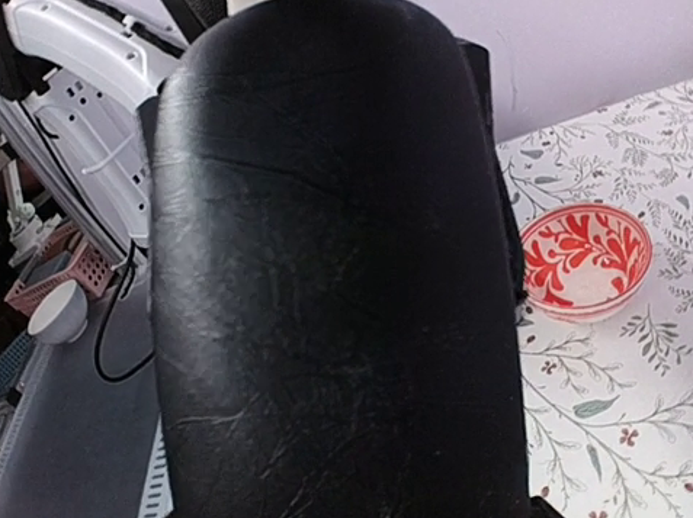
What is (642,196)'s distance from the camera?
43.1cm

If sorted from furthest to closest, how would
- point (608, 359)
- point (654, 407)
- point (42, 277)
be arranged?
point (42, 277) > point (608, 359) > point (654, 407)

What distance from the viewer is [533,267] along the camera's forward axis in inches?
15.46

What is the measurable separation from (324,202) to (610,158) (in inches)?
20.62

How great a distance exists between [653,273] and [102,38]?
456 millimetres

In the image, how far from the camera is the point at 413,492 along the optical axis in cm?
6.8

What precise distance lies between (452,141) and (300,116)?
0.026 meters

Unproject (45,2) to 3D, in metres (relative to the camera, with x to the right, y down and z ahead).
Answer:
(-0.212, -0.183, 0.274)

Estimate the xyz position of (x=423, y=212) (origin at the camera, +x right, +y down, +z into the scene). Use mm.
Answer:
(12, -7, 77)

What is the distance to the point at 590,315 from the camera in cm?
31.6

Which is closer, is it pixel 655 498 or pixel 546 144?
pixel 655 498

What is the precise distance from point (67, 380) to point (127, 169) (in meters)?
0.414

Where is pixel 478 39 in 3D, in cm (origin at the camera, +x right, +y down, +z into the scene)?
(17.0, -28.6, 58.7)

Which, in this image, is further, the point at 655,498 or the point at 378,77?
the point at 655,498

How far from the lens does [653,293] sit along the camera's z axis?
0.354m

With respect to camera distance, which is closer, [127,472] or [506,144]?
[127,472]

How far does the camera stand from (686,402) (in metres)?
0.278

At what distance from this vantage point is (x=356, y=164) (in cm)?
7.8

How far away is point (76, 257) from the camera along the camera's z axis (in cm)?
77.0

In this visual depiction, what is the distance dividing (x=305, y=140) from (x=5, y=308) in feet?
12.156

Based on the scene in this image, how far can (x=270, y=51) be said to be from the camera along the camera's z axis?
8.4 cm

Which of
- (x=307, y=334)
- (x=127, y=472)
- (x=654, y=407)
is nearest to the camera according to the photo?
(x=307, y=334)

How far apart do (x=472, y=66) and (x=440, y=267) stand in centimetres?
7.7
